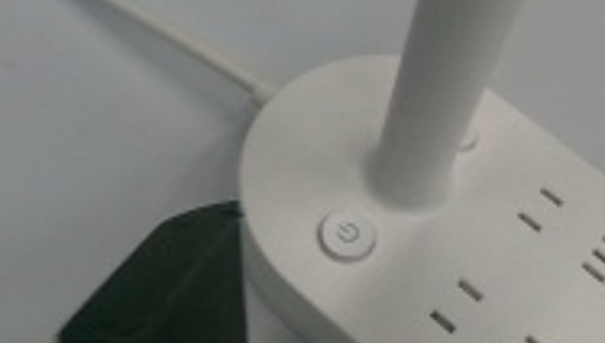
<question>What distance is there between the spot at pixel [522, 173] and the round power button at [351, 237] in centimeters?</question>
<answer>6.1 centimeters</answer>
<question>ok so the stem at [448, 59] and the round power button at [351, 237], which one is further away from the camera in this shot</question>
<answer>the round power button</answer>
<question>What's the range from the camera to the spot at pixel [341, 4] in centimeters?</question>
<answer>29.3 centimeters</answer>
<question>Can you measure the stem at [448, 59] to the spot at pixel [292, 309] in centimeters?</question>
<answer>8.8 centimeters</answer>
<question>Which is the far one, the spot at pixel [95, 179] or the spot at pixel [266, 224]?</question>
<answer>the spot at pixel [95, 179]</answer>
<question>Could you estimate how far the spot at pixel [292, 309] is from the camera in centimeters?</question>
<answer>20.4 centimeters</answer>
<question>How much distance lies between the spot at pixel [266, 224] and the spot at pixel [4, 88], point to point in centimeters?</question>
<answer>11.6 centimeters</answer>
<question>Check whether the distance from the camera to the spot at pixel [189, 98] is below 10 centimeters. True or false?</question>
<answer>false</answer>
